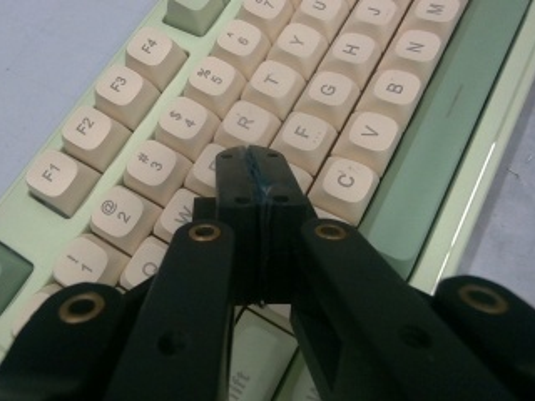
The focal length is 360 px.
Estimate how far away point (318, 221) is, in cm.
8.1
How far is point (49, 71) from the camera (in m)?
0.190
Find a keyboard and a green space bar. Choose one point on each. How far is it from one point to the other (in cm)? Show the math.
Keyboard: at (377, 87), depth ≈ 12.0 cm
Green space bar: at (398, 221), depth ≈ 10.4 cm
Gap across the image ≈ 4.3 cm
Depth gap = 12.0 - 10.4 = 1.6 cm
Straight-line distance = sqrt(gap across the image^2 + depth gap^2) = sqrt(4.3^2 + 1.6^2) = 4.6 cm
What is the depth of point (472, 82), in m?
0.117
